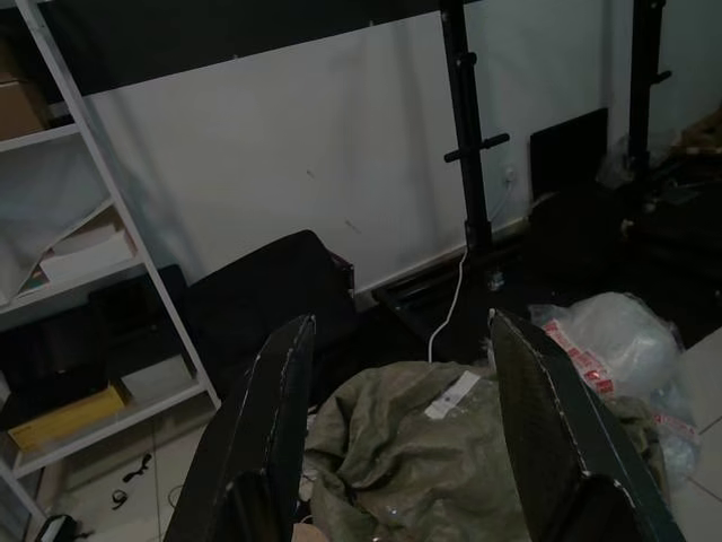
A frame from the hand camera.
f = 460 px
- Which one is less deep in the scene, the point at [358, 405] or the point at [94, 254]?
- The point at [358, 405].
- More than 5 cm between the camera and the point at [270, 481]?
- Yes.
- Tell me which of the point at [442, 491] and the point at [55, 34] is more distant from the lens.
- The point at [55, 34].
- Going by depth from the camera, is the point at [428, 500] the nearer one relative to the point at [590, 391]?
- No.
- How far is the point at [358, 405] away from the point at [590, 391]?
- Approximately 66.8 cm.
